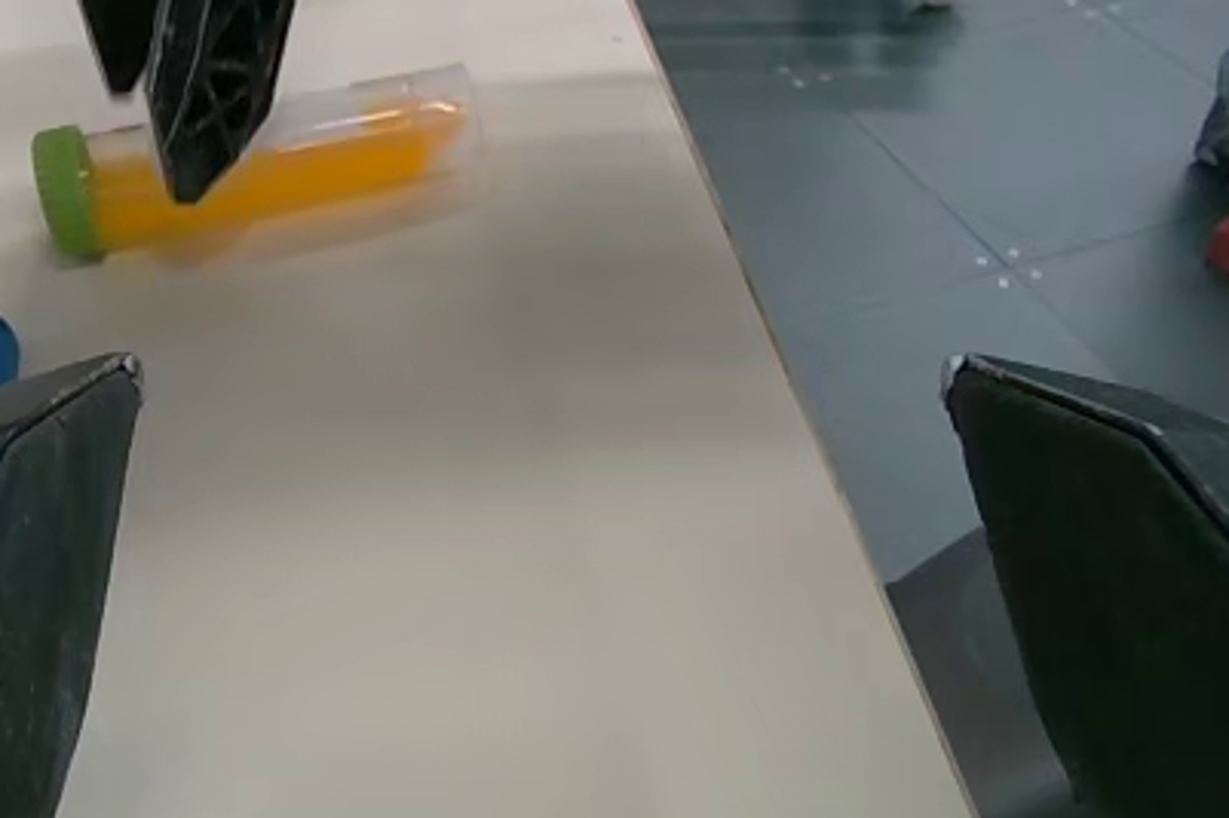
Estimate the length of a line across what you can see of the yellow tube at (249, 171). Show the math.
Physical span ≈ 11.7 cm
Edges: (39, 205), (463, 138)
Span in pixels = √((463 - 39)² + (205 - 138)²) = 429 px
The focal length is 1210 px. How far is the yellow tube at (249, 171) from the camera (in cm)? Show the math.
Depth = focal length · physical span / span in pixels = 1210 · 11.7 / 429 = 33.0 cm
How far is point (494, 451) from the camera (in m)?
0.269
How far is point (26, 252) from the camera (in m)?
0.335
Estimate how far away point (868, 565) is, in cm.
23.8
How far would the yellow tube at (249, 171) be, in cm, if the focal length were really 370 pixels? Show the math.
Depth = focal length · physical span / span in pixels = 370 · 11.7 / 429 = 10.1 cm
